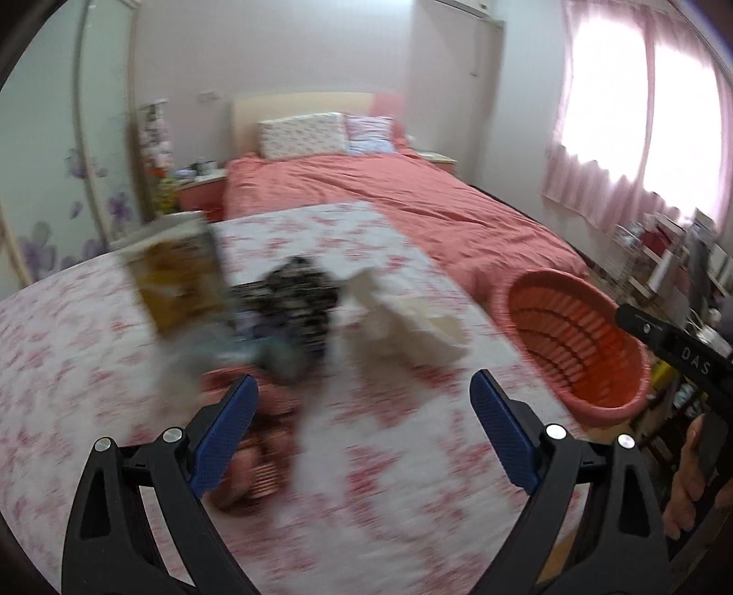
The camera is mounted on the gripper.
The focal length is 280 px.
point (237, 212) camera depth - 1.2 meters
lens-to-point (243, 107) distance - 1.7 meters
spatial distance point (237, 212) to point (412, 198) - 0.9 meters
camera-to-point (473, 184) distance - 3.1 meters
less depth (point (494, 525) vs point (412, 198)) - point (494, 525)
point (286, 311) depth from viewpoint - 0.2 meters
